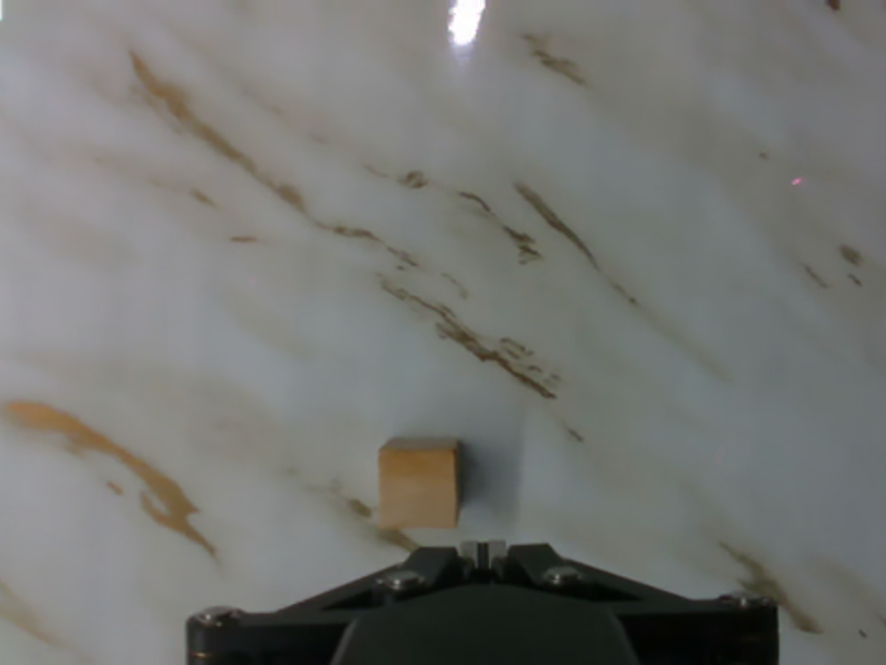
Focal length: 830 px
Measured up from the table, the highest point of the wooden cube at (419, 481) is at 1 in.
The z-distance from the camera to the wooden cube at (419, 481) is 13 in.
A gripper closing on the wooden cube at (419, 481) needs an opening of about 1 in.
